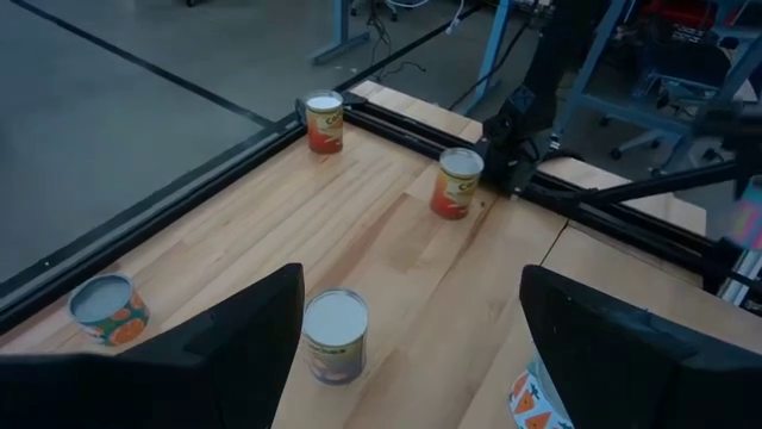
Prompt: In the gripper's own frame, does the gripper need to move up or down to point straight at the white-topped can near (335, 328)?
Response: Down.

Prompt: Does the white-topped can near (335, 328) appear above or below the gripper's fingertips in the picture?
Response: Below.

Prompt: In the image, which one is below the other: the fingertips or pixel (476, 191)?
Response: The fingertips.

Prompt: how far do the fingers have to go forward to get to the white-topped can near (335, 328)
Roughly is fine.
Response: Roughly 23 cm.

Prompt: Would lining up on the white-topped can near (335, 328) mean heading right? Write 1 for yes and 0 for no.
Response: 0

